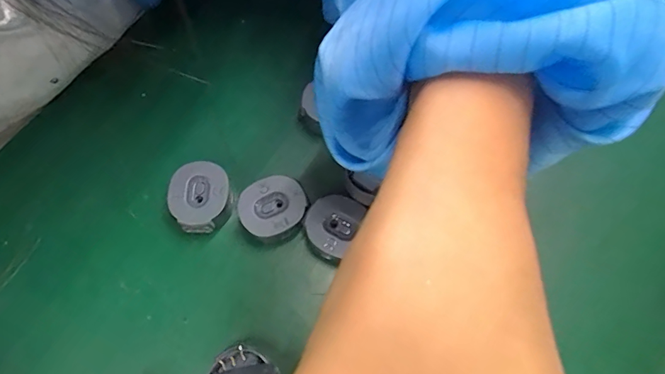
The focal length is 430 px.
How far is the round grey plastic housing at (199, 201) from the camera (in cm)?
18.8
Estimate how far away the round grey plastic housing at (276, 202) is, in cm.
18.6
